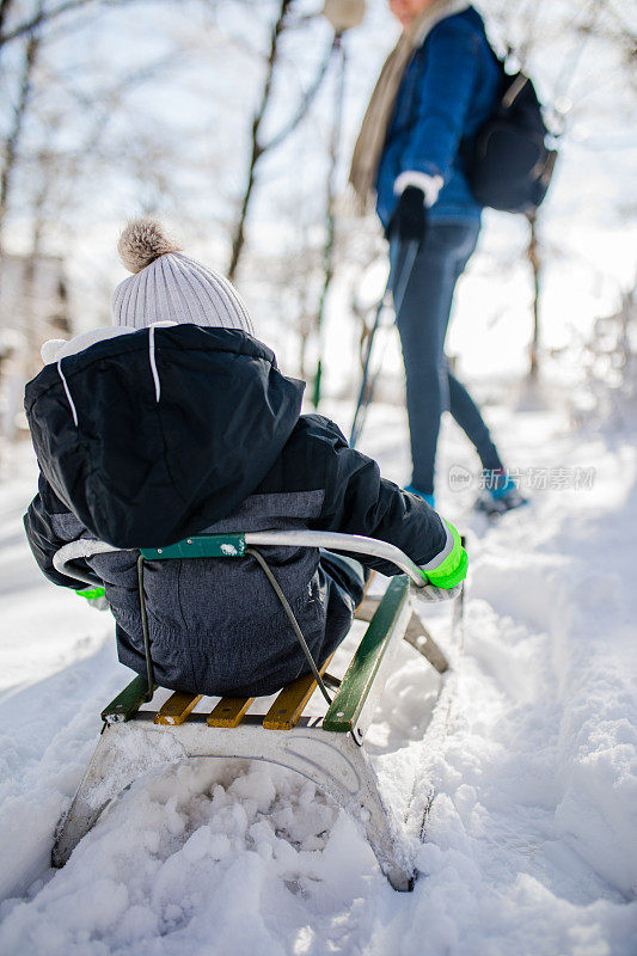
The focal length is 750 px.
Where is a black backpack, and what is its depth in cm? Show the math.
Position in the image: (510, 151)
Endpoints: (506, 210), (518, 73)
Size in the image = sqrt((518 - 506)^2 + (210 - 73)^2) = 138 px
True size: about 33.7 cm
Depth = focal length * true size / size in the image = 750 * 33.7 / 138 = 183.2 cm
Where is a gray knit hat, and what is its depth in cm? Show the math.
Position in the image: (171, 285)
Endpoints: (117, 249), (253, 330)
Size in the image = sqrt((253 - 117)^2 + (330 - 249)^2) = 158 px
True size: about 22.9 cm
Depth = focal length * true size / size in the image = 750 * 22.9 / 158 = 108.7 cm
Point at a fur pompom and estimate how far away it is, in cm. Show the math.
Position in the image: (144, 244)
Endpoints: (120, 256), (165, 233)
Size in the image = sqrt((165 - 120)^2 + (256 - 233)^2) = 51 px
True size: about 8.4 cm
Depth = focal length * true size / size in the image = 750 * 8.4 / 51 = 123.5 cm
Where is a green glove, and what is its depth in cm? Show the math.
Position in the image: (448, 564)
Endpoints: (439, 587), (459, 535)
Size in the image = sqrt((459 - 439)^2 + (587 - 535)^2) = 56 px
True size: about 8.3 cm
Depth = focal length * true size / size in the image = 750 * 8.3 / 56 = 111.2 cm
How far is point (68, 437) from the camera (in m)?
0.822
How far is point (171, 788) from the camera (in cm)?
110.7
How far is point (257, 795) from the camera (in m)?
1.088
